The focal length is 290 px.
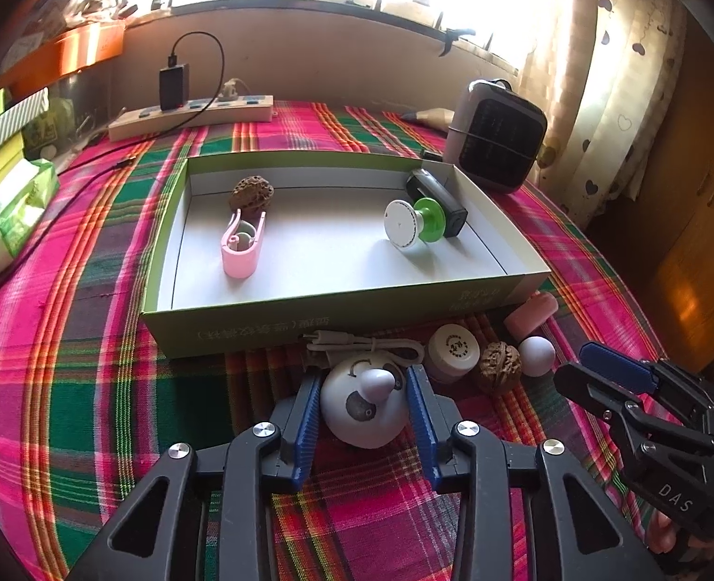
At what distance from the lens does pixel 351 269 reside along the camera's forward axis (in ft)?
0.587

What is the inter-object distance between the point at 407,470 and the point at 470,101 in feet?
1.127

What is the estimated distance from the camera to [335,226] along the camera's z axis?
20.4cm

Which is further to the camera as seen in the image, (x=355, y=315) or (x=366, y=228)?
(x=366, y=228)

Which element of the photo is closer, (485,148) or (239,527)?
(239,527)

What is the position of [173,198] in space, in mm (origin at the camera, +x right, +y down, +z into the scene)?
(-111, -57, 144)

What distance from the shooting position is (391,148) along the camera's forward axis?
13.72 inches

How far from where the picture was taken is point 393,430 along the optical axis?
109 millimetres

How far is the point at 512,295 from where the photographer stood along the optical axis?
0.587 ft

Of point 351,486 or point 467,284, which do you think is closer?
point 351,486

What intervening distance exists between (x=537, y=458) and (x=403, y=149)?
38.2 centimetres

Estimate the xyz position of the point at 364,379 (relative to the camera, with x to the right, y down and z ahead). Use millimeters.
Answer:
(3, 35, 111)

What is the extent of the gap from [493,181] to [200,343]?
0.351 metres

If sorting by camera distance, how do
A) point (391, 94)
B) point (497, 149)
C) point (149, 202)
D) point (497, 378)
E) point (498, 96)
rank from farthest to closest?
point (391, 94)
point (497, 149)
point (498, 96)
point (149, 202)
point (497, 378)

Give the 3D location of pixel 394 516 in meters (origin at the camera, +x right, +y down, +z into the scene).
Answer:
(0.015, 0.094, 0.094)

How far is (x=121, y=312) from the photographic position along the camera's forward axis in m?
0.124

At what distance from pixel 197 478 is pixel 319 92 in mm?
626

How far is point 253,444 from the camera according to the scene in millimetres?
69

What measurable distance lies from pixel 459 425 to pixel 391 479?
0.173 feet

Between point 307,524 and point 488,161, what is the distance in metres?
0.369

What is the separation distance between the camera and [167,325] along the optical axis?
9.7 cm

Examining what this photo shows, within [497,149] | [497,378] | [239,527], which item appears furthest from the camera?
[497,149]

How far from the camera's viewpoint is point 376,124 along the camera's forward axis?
1.383ft
